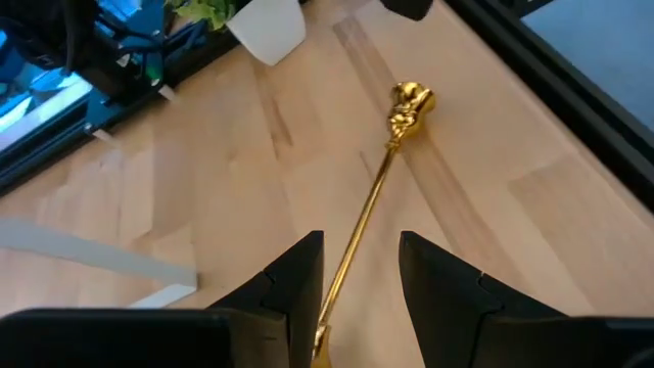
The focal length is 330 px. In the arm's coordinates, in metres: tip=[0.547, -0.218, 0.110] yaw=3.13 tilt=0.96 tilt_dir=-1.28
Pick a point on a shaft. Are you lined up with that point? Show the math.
Shaft: at (332, 296)
Spot straight below the gripper: (419, 308)
Gap right in the picture ≈ -0.042 m
Gap up in the picture ≈ 0.004 m
Picture right, in the arm's axes = (cos(yaw), sin(yaw)) = (cos(3.13), sin(3.13)) = (-1.000, 0.012)
Picture up, in the arm's axes = (-sin(yaw), cos(yaw)) = (-0.012, -1.000)
Move = gap right × picture right + gap up × picture up = -0.042 × (-1.000, 0.012) + 0.004 × (-0.012, -1.000) = (0.042, -0.005) m
New position = tip + move = (0.547, -0.218) + (0.042, -0.005) = (0.589, -0.223) m
Length of the move = √(0.042² + (-0.005)²) = 0.042 m
Lined up (within 0.02 m)? 0.042 ≥ 0.02, so no
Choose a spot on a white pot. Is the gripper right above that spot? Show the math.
White pot: at (268, 26)
Spot straight below the gripper: (419, 308)
Gap right in the picture ≈ -0.094 m
Gap up in the picture ≈ 0.249 m
Picture right, in the arm's axes = (cos(yaw), sin(yaw)) = (cos(3.13), sin(3.13)) = (-1.000, 0.012)
Picture up, in the arm's axes = (-sin(yaw), cos(yaw)) = (-0.012, -1.000)
Move = gap right × picture right + gap up × picture up = -0.094 × (-1.000, 0.012) + 0.249 × (-0.012, -1.000) = (0.091, -0.250) m
New position = tip + move = (0.547, -0.218) + (0.091, -0.250) = (0.638, -0.468) m
Length of the move = √(0.091² + (-0.250)²) = 0.266 m
Lined up (within 0.02 m)? 0.266 ≥ 0.02, so no
